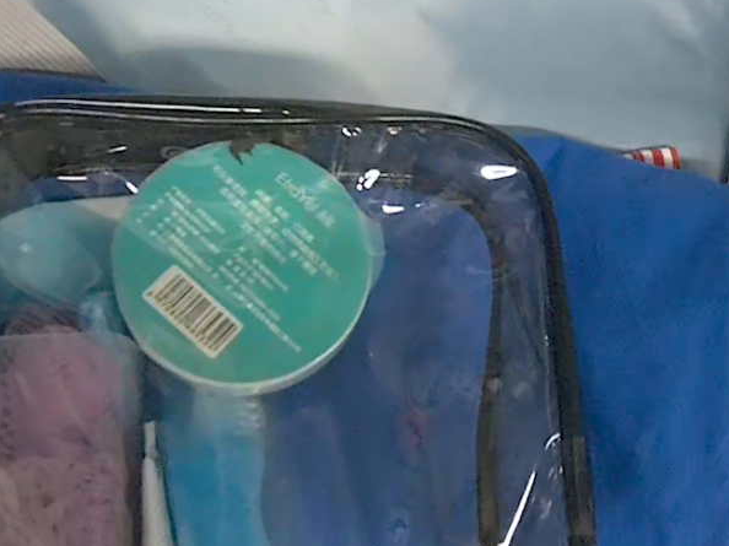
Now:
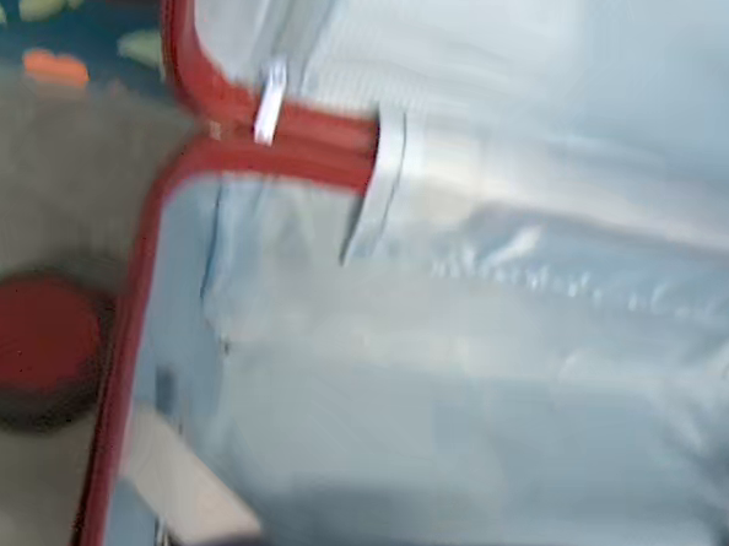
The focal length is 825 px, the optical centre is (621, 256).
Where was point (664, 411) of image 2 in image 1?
out of view
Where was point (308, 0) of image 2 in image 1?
out of view
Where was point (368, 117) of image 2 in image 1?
out of view
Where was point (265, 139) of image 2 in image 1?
out of view
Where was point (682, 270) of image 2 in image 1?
out of view
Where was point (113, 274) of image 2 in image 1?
out of view
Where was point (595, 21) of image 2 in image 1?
out of view
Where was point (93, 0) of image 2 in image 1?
out of view
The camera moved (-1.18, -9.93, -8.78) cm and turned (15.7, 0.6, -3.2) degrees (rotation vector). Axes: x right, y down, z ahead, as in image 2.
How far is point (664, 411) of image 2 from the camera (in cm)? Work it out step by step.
Match in image 1: out of view, so can't triangulate
Estimated depth ~ 53.5 cm
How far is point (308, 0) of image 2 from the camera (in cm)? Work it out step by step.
Match in image 1: out of view, so can't triangulate
Estimated depth ~ 33.1 cm
